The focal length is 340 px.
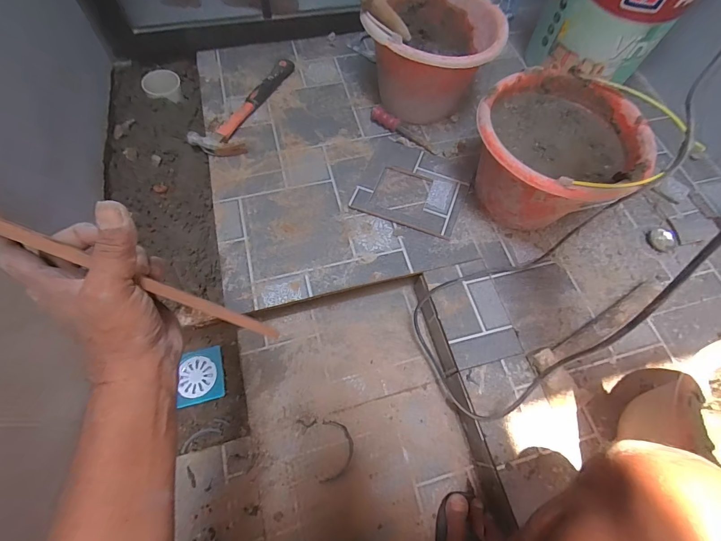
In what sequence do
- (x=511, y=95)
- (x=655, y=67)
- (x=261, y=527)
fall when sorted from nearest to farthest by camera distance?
(x=261, y=527) < (x=511, y=95) < (x=655, y=67)

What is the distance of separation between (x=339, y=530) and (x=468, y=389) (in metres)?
0.31

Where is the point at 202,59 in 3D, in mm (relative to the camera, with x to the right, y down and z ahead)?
(-425, -566, 924)

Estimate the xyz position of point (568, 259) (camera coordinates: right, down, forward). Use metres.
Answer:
(0.420, -0.021, 0.693)

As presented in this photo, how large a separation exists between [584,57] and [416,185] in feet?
1.72

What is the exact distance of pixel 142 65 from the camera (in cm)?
95.7

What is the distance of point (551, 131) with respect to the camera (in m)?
0.63

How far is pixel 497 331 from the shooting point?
624mm

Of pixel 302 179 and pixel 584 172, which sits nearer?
pixel 584 172

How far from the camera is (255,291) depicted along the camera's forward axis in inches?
25.27

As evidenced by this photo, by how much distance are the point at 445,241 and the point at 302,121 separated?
0.45 meters

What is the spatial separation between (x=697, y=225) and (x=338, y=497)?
0.90 metres

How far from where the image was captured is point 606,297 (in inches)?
25.77

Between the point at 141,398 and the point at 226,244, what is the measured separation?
463mm

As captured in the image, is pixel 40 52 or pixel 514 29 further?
pixel 514 29

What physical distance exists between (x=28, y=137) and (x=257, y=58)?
576 millimetres

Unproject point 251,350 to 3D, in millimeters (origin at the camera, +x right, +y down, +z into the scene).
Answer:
(-217, 159, 682)

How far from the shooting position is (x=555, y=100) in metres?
0.66

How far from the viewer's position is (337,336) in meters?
0.70

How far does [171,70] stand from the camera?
923 mm

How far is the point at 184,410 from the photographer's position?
2.080ft

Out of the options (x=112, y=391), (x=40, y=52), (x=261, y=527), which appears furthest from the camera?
(x=40, y=52)

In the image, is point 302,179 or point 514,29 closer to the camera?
point 302,179
